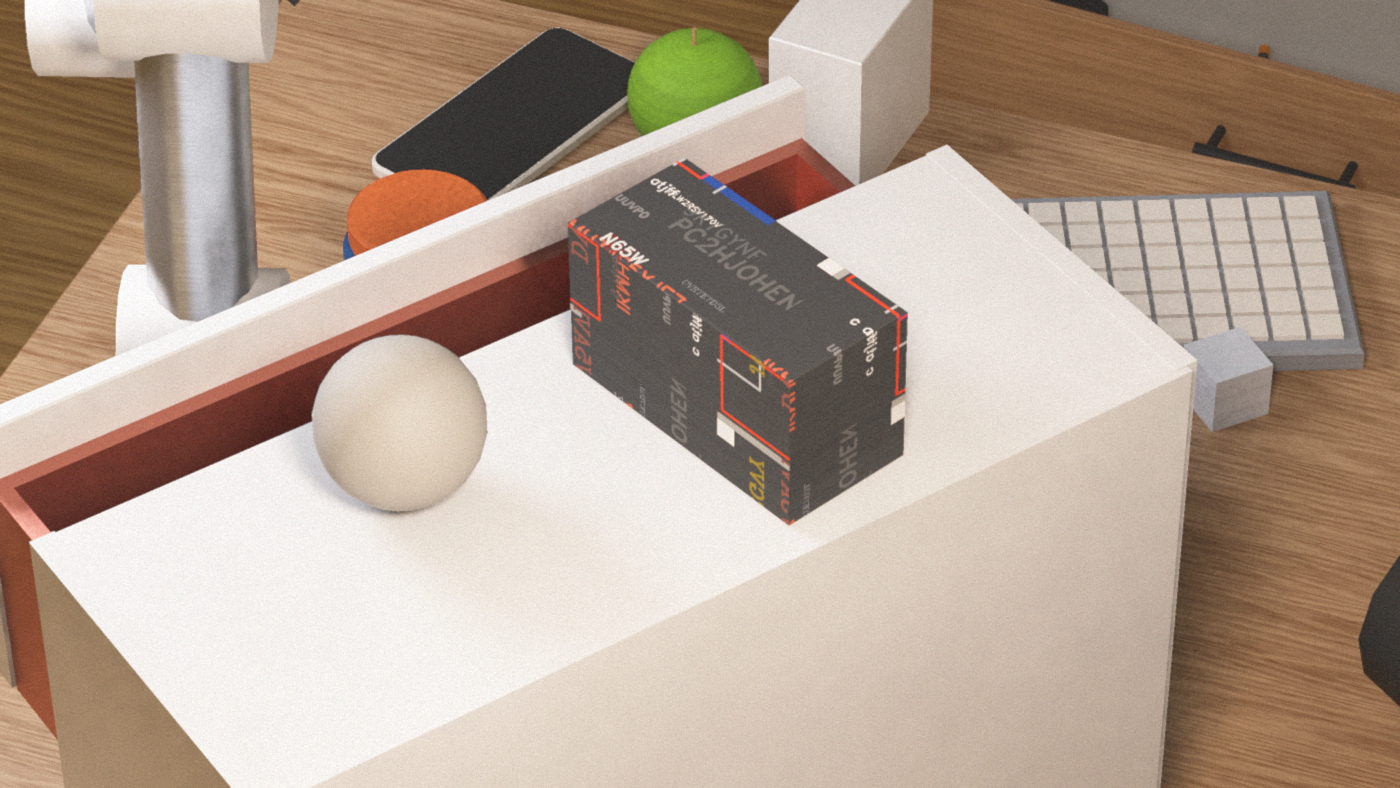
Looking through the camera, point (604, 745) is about 1.7 m away.
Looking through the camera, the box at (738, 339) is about 1.7 m away.
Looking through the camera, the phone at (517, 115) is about 2.4 m away.
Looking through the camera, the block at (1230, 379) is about 2.2 m away.
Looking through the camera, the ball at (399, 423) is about 1.7 m away.
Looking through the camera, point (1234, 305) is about 2.3 m away.
